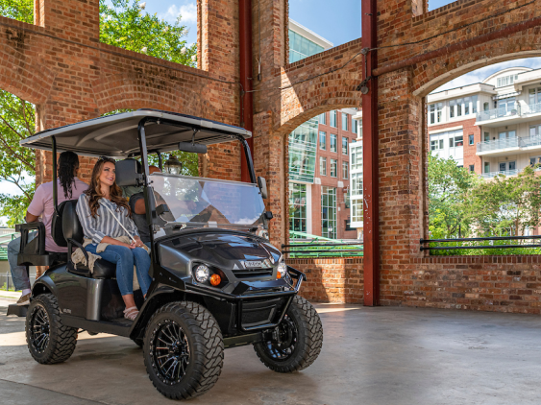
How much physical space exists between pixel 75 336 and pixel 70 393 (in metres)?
1.07

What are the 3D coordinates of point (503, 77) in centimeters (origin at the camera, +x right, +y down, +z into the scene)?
(1984, -1072, 4919)

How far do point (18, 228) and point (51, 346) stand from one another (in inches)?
55.6

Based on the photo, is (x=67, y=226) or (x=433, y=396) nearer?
(x=433, y=396)

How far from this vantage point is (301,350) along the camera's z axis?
4.23 m

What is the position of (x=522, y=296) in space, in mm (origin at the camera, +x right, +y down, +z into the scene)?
(3637, 1356, 8340)

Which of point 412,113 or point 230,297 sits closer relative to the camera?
point 230,297

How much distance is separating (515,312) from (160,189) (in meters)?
6.26

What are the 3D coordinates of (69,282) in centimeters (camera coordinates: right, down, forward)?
(-166, 66, 460)

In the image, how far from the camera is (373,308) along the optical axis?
9.57 meters

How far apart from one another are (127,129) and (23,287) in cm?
260

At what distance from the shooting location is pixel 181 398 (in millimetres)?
3596

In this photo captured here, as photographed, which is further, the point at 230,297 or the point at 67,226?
the point at 67,226

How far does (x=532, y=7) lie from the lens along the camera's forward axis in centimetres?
846

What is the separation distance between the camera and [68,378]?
4.24 metres

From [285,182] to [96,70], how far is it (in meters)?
4.70

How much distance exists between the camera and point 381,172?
10.2 meters

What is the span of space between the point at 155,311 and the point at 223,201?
1.09 m

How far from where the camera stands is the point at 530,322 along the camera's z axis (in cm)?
734

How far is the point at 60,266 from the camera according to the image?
491 centimetres

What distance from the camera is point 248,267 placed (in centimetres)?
386

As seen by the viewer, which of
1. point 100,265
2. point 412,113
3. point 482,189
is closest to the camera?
point 100,265

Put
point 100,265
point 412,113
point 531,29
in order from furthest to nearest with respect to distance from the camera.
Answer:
1. point 412,113
2. point 531,29
3. point 100,265
